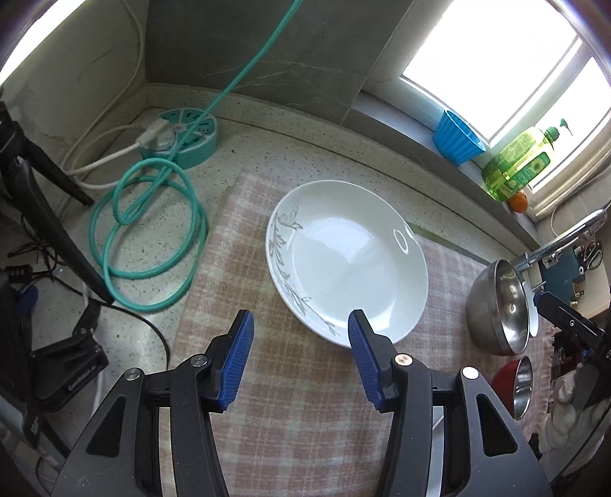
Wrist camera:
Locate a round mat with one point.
I'd need a view that shows the round mat, and this one doesn't.
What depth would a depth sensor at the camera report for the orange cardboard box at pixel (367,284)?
The camera can't see the orange cardboard box from here.
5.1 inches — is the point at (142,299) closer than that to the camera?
No.
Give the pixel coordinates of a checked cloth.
(290,389)
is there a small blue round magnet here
No.
